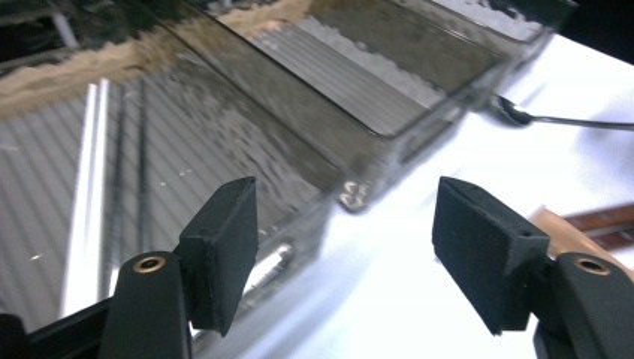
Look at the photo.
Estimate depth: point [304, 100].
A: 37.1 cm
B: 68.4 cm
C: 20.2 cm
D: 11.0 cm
C

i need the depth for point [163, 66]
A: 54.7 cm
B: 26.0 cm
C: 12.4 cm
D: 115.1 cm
B

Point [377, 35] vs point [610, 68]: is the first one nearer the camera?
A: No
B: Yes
B

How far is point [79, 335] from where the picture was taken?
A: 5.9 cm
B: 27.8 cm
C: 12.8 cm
A

